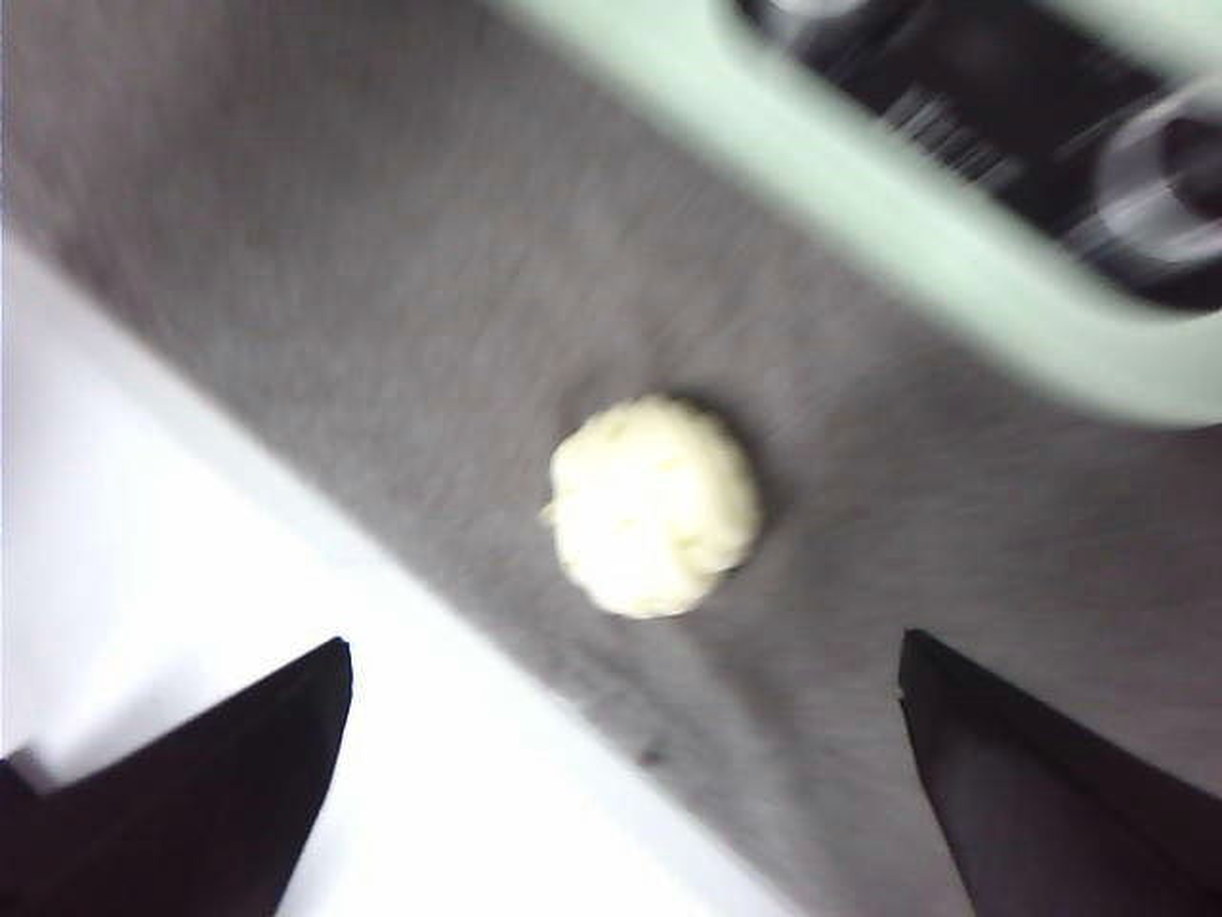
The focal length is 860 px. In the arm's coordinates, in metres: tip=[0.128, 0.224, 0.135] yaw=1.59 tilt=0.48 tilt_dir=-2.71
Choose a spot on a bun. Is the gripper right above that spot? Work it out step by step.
Bun: pixel (650, 505)
Going straight down, the gripper lands at: (703, 600)
Error right in the image ≈ -0.012 m
Error up in the image ≈ 0.023 m
Image right, in the arm's axes = (cos(yaw), sin(yaw)) = (cos(1.59), sin(1.59)) = (-0.019, 1.000)
Image up, in the arm's axes = (-sin(yaw), cos(yaw)) = (-1.000, -0.019)
Move = error right · image right + error up · image up = -0.012 · (-0.019, 1.000) + 0.023 · (-1.000, -0.019) = (-0.023, -0.012) m
Target = tip + move = (0.128, 0.224) + (-0.023, -0.012) = (0.105, 0.212) m
Length of the move = √((-0.023)² + (-0.012)²) = 0.026 m
Lined up (within 0.02 m)? 0.026 ≥ 0.02, so no
